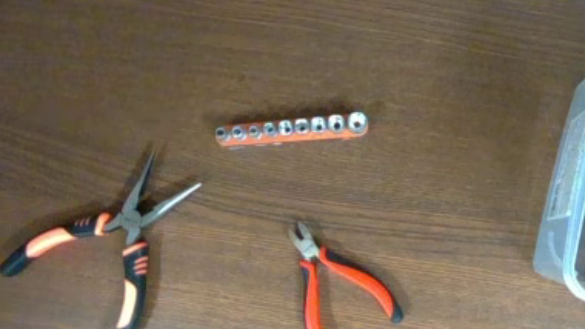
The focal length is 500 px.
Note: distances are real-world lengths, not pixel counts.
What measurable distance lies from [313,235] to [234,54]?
0.545 ft

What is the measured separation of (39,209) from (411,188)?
0.992 feet

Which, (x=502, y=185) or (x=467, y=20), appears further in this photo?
(x=467, y=20)

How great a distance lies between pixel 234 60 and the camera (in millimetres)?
435

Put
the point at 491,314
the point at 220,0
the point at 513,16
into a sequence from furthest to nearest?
the point at 220,0, the point at 513,16, the point at 491,314

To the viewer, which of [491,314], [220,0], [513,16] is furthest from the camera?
[220,0]

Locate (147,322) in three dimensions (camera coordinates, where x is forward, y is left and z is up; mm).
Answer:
(409, 112, -124)

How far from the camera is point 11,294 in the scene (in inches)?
16.93

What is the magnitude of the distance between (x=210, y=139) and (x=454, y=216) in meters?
0.208

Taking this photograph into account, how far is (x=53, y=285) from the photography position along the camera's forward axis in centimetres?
42.6

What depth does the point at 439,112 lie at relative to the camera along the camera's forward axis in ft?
1.311

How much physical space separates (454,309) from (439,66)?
198 millimetres

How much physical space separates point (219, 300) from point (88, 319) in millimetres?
104

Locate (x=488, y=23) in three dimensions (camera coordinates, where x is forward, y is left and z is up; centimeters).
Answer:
(40.6, -16.6, 12.0)

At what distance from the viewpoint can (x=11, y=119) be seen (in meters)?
0.456

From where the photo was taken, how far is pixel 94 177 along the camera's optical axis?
43.6 centimetres

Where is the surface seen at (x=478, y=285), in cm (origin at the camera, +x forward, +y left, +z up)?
(37.2, -14.5, -9.5)

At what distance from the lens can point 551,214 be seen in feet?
1.133

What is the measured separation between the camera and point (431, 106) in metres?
0.402

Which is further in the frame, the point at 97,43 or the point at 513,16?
the point at 97,43

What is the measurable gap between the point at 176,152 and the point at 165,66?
0.245 ft

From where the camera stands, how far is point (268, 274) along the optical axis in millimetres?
400

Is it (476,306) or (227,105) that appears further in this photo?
(227,105)
